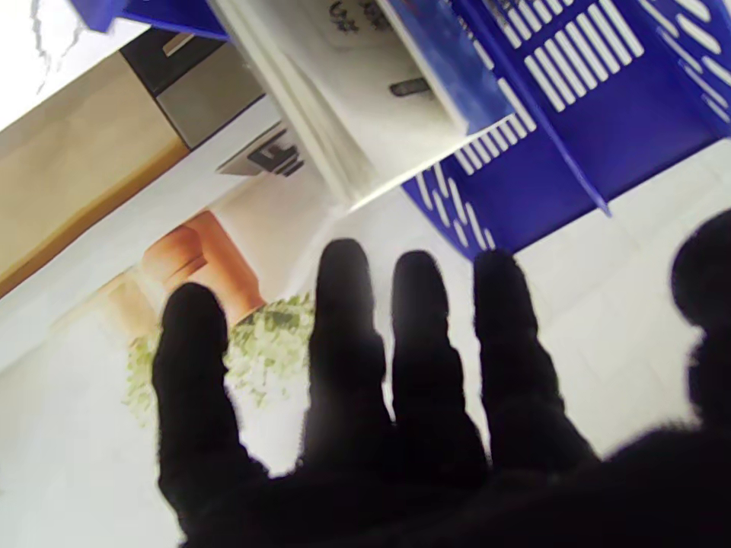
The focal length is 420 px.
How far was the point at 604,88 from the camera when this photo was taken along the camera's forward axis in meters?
0.272

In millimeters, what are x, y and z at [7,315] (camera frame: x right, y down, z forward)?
(-418, 49, 485)

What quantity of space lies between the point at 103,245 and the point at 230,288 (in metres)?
0.157

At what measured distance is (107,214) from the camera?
1.581ft

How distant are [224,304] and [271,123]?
0.712 ft

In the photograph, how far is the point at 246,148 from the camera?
1.584 ft

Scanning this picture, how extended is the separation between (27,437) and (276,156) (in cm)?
43.5

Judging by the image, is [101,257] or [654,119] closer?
[654,119]

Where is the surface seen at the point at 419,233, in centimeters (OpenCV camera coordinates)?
(6.4, -4.8, 48.8)

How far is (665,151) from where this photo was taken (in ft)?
0.870

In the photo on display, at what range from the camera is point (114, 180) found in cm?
47.4

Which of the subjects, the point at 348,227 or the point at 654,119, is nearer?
the point at 654,119

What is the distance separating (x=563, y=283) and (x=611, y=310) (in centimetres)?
6.2

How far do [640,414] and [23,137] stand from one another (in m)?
0.756

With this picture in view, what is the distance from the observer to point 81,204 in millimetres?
476

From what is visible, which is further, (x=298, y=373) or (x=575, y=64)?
(x=298, y=373)

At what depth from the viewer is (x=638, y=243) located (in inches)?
17.56

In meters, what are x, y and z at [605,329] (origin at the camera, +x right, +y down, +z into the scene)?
(0.271, 0.063, 0.461)

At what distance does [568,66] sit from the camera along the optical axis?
0.276m

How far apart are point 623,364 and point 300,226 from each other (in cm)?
40.2

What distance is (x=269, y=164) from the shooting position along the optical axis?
484 millimetres
